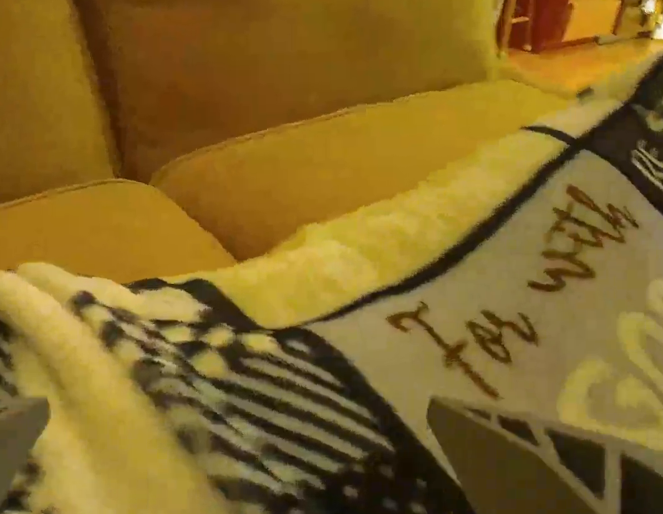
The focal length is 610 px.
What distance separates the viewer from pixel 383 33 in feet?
2.199

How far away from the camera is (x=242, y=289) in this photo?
0.255 meters

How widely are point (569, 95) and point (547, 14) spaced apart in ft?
9.621

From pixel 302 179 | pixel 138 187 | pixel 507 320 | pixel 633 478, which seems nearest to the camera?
pixel 633 478

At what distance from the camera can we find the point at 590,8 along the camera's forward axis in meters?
3.545

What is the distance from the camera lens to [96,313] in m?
0.186

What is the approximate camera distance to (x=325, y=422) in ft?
0.615

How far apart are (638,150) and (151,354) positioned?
0.384m

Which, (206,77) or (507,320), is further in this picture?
(206,77)

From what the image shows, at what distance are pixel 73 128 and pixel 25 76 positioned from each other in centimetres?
5.8

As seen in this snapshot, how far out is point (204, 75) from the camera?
54.9cm

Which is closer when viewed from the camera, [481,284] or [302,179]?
[481,284]

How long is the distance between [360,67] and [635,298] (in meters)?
0.431

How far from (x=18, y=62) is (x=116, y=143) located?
13.6 cm

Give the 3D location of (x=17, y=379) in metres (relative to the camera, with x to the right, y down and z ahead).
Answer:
(-0.092, 0.037, 0.168)

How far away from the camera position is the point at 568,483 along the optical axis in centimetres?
8.1

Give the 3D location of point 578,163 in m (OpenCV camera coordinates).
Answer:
(0.156, -0.057, 0.391)

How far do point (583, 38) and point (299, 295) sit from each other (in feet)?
13.412

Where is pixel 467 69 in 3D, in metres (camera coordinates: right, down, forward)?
(0.180, -0.240, 0.794)

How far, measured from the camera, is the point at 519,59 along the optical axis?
10.872ft

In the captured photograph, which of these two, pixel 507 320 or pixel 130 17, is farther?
pixel 130 17

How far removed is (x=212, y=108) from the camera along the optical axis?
1.830 feet

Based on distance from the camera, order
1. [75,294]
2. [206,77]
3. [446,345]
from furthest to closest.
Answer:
[206,77] → [446,345] → [75,294]
